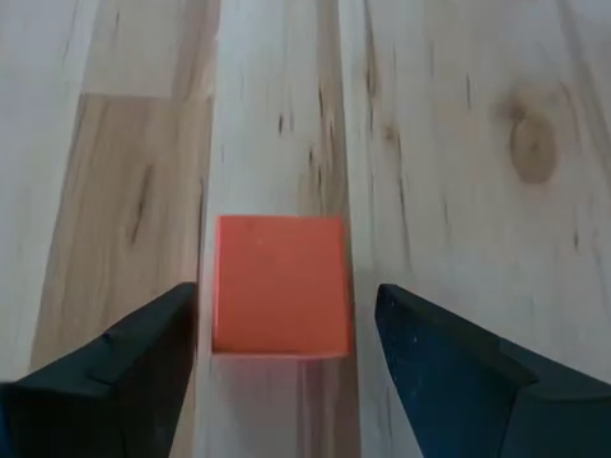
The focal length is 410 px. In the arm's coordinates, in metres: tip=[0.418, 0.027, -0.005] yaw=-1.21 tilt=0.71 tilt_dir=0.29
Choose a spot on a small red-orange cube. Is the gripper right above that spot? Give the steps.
Small red-orange cube: at (279, 283)
Going straight down, the gripper lands at: (295, 304)
Gap right in the picture ≈ -0.006 m
Gap up in the picture ≈ 0.001 m
Picture right, in the arm's axes = (cos(yaw), sin(yaw)) = (cos(-1.21), sin(-1.21)) = (0.353, -0.936)
Picture up, in the arm's axes = (-sin(yaw), cos(yaw)) = (0.936, 0.353)
Move = gap right × picture right + gap up × picture up = -0.006 × (0.353, -0.936) + 0.001 × (0.936, 0.353) = (-0.001, 0.006) m
Goal = tip + move = (0.418, 0.027) + (-0.001, 0.006) = (0.417, 0.033) m
Distance to move = √((-0.001)² + 0.006²) = 0.006 m
Lined up (within 0.02 m)? 0.006 < 0.02, so yes
